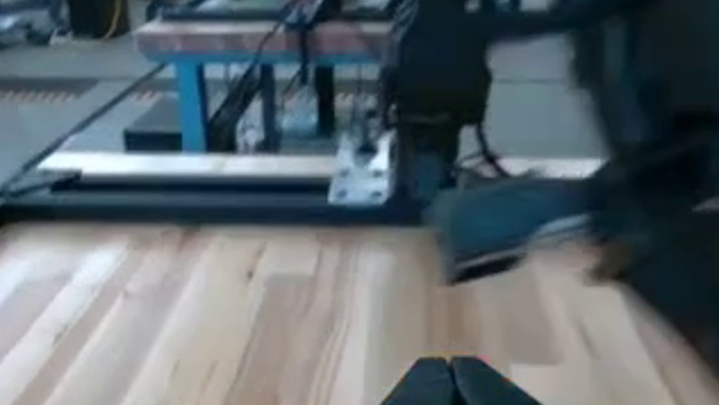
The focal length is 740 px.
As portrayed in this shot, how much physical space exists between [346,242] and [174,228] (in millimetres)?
152

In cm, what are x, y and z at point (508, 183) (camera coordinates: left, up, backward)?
(-4.5, 0.6, -22.3)

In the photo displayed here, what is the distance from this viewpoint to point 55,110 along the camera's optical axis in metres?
4.21

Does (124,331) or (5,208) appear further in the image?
(5,208)

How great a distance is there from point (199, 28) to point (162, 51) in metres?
0.10

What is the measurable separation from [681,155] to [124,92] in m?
4.32

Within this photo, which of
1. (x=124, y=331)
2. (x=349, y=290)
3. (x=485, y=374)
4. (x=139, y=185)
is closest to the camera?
(x=485, y=374)

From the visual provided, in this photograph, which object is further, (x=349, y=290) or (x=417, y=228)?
(x=417, y=228)

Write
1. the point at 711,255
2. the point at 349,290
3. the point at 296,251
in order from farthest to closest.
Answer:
the point at 296,251 → the point at 349,290 → the point at 711,255

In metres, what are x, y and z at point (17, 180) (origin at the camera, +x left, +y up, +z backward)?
(0.315, 0.019, -0.694)

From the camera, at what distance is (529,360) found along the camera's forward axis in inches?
17.42

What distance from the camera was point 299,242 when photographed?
60.3 centimetres

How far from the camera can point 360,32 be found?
1.63 m

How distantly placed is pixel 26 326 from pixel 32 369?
5.7 cm

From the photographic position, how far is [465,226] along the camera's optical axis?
0.696 feet

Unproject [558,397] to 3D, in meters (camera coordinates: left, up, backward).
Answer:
(-0.113, -0.111, -0.408)

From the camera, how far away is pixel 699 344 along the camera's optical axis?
0.22 m

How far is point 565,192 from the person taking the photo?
219 mm

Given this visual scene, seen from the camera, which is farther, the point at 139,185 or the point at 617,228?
the point at 139,185

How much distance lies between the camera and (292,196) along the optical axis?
2.152 ft

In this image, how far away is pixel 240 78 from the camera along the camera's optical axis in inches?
90.41

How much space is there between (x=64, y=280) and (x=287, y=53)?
1.18m

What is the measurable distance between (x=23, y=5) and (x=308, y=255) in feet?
17.52
